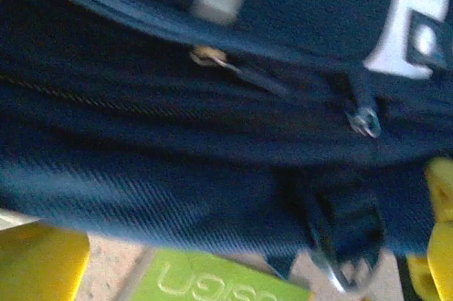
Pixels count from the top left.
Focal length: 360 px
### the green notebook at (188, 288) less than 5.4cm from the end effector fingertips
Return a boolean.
False

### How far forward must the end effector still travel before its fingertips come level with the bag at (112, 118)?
1.8cm.

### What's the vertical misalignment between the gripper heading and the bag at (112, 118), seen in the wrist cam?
Up: 2.6cm.

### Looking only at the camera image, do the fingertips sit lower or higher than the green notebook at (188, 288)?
Higher.

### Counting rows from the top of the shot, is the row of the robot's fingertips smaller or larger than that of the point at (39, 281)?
Smaller.

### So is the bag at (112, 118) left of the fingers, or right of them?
Left.

